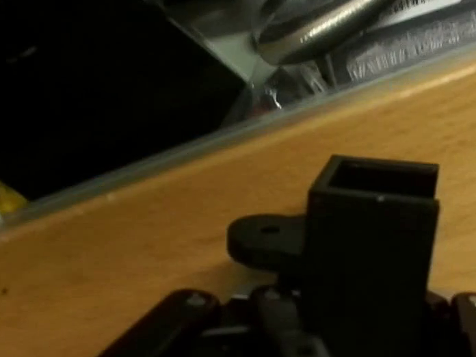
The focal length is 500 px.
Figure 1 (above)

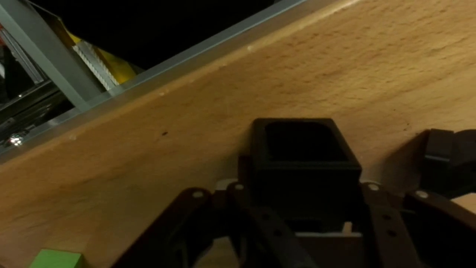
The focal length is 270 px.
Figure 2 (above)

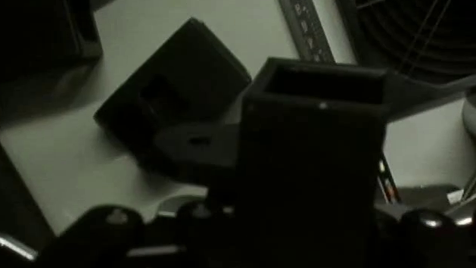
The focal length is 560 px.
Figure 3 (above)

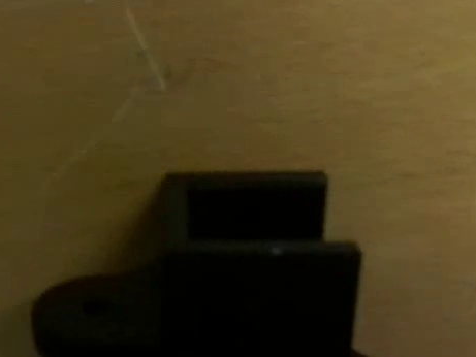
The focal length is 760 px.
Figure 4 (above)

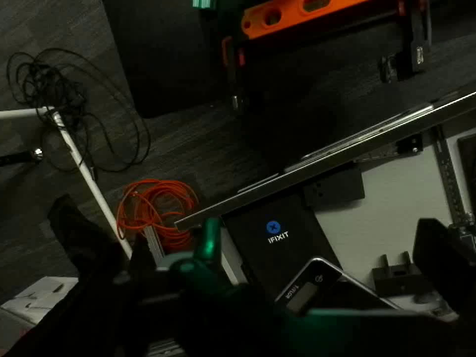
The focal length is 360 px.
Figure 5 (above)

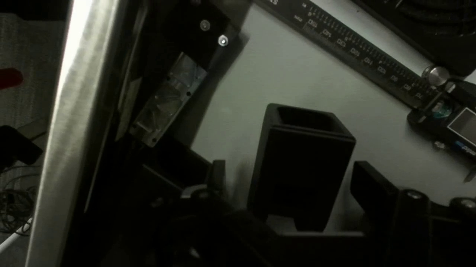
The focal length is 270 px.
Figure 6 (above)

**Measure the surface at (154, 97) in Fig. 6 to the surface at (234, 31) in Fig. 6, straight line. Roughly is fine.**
roughly 7 centimeters

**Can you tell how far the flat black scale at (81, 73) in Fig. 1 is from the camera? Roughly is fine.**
roughly 30 centimeters

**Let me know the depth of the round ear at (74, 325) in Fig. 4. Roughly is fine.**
roughly 14 centimeters

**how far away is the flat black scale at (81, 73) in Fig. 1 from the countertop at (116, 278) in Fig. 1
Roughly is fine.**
roughly 15 centimeters

